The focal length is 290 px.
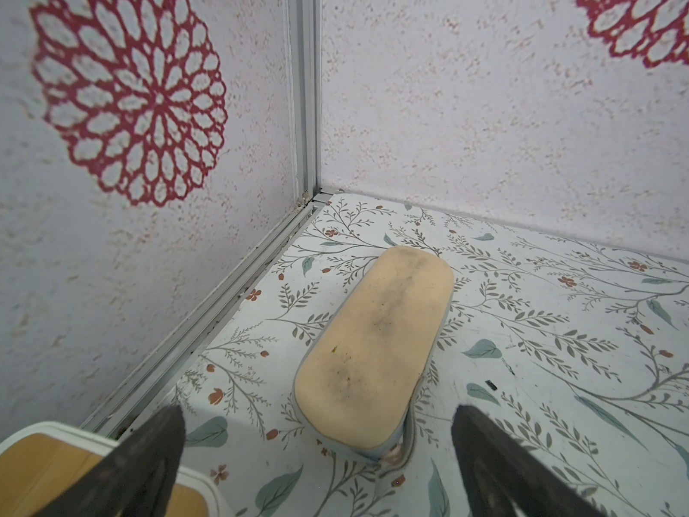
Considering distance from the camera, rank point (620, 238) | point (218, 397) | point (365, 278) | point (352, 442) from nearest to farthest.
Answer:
point (352, 442)
point (218, 397)
point (365, 278)
point (620, 238)

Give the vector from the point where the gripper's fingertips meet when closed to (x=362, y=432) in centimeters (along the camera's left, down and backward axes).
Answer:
(-1.9, 4.2, -7.2)

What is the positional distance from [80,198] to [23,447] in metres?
0.15

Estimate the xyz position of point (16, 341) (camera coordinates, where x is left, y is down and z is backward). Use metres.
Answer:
(0.225, 0.053, -0.177)

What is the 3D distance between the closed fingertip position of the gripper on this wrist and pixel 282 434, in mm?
125

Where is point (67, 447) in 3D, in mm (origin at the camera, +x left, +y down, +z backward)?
(136, 87, -130)

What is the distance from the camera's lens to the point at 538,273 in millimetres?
334

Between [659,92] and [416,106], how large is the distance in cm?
23.9

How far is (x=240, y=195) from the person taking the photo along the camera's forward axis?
367 millimetres

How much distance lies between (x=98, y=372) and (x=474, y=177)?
0.49m

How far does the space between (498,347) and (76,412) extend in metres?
0.36

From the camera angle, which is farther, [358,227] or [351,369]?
[358,227]

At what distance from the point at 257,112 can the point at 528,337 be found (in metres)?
0.37

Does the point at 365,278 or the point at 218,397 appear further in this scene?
the point at 365,278

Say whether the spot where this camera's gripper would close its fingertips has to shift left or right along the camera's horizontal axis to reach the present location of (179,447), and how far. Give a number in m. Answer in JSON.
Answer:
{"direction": "left", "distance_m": 0.035}

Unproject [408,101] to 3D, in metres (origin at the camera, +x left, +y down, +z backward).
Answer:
(-0.085, -0.201, -0.402)

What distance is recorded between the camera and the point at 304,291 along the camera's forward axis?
298 mm

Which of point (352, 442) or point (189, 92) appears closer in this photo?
point (352, 442)

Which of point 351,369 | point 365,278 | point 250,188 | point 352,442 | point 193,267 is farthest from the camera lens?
point 250,188

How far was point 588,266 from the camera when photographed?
0.35m

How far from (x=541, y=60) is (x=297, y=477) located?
44.3 centimetres

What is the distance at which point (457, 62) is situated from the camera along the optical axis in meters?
0.36

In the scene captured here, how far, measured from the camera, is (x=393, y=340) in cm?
20.5

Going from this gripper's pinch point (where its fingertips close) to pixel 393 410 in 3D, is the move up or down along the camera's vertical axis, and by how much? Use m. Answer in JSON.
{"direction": "down", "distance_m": 0.034}

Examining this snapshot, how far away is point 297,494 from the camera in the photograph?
17.3 centimetres

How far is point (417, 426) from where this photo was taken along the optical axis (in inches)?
8.13

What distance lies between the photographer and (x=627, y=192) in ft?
1.25
